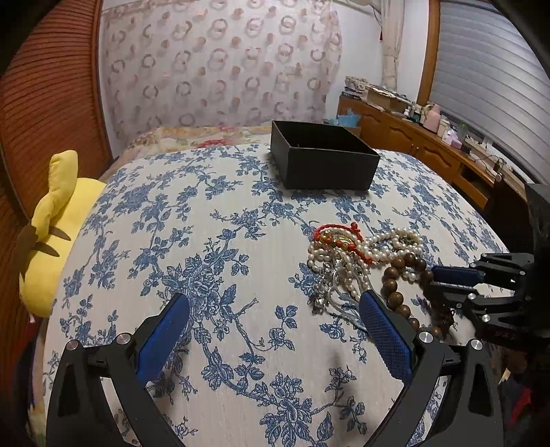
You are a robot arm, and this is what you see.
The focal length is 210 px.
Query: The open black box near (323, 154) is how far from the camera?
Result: About 23.2 centimeters.
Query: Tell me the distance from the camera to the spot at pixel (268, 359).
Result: About 12.1 centimeters.
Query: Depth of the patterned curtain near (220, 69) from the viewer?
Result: About 144.2 centimeters.
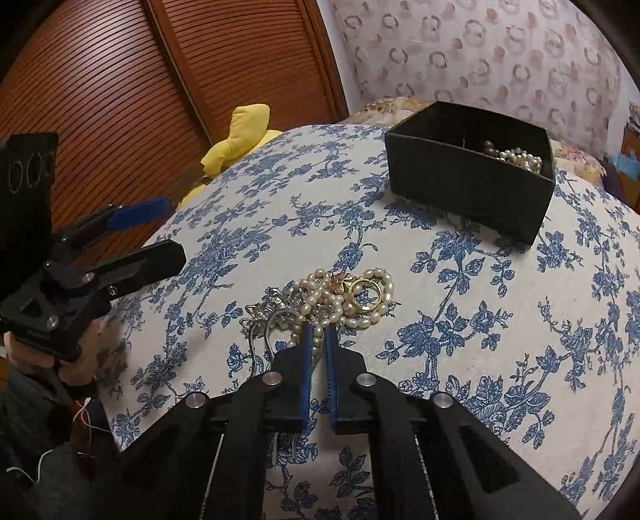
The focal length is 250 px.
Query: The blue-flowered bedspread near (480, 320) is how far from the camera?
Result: About 11.5 centimeters.
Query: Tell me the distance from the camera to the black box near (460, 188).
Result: About 14.7 centimeters.
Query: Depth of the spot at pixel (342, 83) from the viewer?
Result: About 173.7 centimeters.
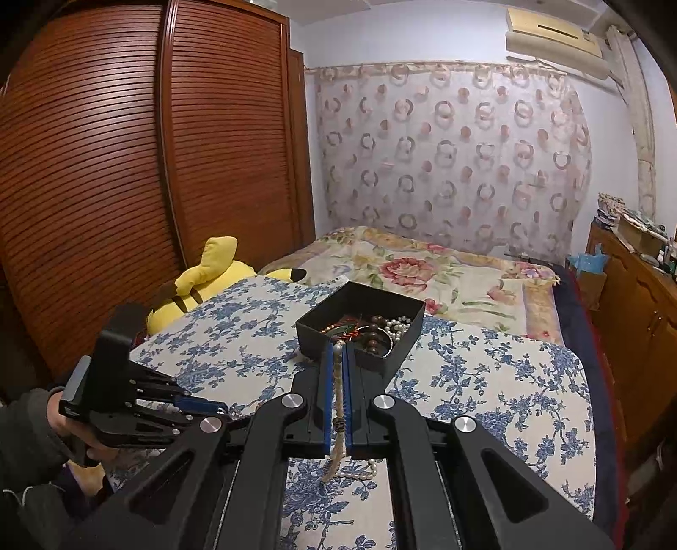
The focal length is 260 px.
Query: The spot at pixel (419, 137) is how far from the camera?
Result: About 172.4 centimeters.
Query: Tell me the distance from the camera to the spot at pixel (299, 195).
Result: About 143.3 centimeters.
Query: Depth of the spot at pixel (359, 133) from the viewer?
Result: About 192.9 centimeters.
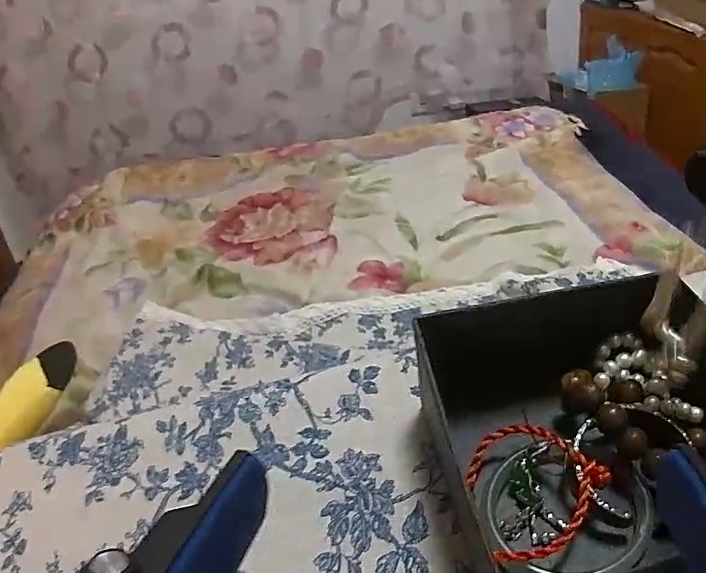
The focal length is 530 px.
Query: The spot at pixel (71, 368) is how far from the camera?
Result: About 53.7 centimeters.
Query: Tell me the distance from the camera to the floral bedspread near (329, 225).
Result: About 97.5 centimeters.
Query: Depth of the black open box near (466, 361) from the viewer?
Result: About 22.6 centimeters.
